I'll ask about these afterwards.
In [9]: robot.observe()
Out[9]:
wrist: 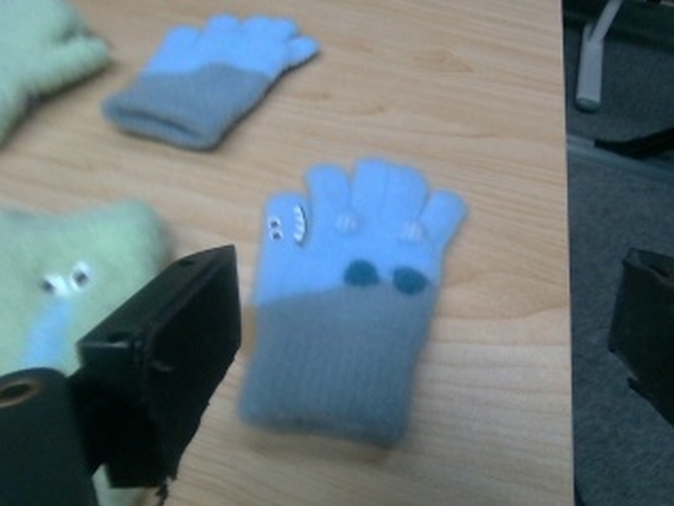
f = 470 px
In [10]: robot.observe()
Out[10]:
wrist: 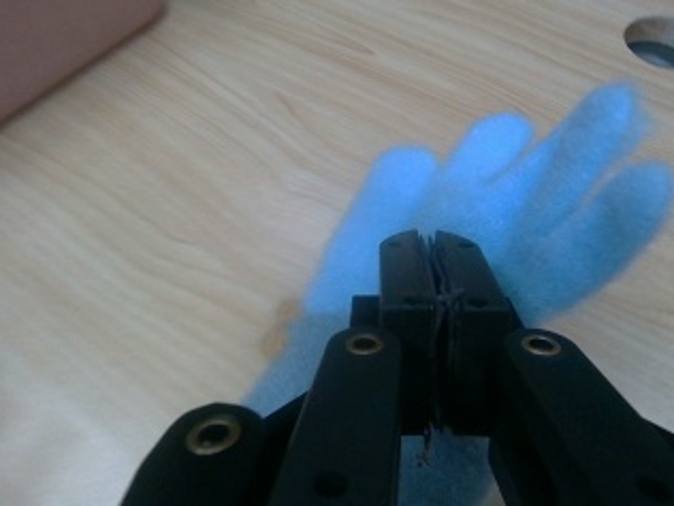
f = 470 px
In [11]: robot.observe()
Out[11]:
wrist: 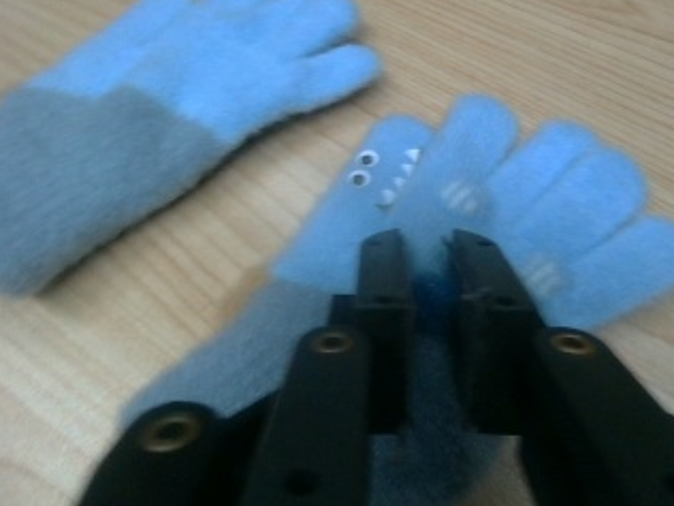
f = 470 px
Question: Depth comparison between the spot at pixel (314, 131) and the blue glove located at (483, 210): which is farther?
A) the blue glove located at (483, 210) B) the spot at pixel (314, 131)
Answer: B) the spot at pixel (314, 131)

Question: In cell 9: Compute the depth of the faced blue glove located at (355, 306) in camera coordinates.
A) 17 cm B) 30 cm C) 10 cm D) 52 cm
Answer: A) 17 cm

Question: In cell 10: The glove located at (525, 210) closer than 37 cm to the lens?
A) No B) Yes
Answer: B) Yes

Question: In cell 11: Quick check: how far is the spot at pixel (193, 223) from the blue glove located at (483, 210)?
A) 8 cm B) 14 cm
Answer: A) 8 cm

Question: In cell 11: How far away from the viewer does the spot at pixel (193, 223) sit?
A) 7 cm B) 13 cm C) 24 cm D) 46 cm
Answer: B) 13 cm

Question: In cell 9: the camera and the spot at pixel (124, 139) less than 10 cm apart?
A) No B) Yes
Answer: A) No

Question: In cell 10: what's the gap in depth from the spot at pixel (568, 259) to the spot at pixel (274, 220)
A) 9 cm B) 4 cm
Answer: B) 4 cm

